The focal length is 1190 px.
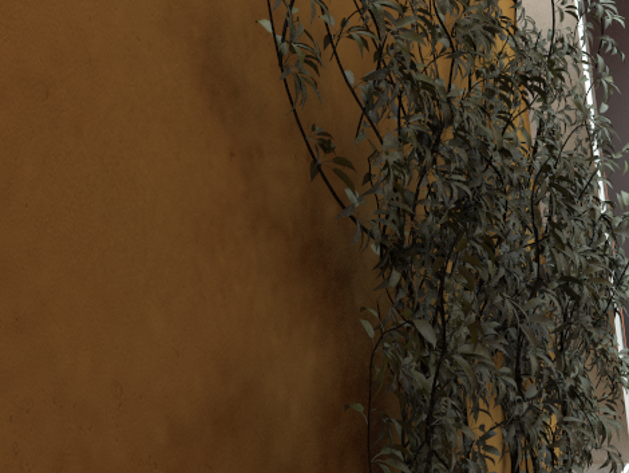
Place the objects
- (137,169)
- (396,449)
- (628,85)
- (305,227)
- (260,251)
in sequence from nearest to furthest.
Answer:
(137,169)
(396,449)
(260,251)
(305,227)
(628,85)

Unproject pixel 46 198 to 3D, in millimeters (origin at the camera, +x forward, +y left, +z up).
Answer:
(1943, 437, 61)

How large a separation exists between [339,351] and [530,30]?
78.0 inches

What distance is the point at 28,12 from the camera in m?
1.95

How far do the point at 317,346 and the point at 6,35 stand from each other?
1.21 m

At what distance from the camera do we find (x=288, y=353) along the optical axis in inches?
106

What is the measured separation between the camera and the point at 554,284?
2.94 meters

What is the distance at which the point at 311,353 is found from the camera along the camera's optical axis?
2.79m

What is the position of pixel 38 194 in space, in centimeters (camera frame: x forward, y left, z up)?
(192, 45, 7)

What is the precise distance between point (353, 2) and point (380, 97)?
33 cm

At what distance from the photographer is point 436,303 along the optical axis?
2304 millimetres

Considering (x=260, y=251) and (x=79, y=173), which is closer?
(x=79, y=173)

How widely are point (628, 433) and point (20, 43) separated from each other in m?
3.63

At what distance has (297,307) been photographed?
2751mm

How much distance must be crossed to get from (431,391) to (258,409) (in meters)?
0.40

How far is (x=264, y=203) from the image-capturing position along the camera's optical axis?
2651 millimetres

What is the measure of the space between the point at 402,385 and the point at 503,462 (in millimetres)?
1598

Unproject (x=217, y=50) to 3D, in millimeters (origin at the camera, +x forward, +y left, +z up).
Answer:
(2525, 207, 396)

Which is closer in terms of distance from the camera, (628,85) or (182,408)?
(182,408)

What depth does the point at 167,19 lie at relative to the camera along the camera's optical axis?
235cm

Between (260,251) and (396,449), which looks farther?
(260,251)

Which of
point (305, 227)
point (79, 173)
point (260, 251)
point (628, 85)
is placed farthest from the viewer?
point (628, 85)

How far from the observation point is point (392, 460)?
243 cm
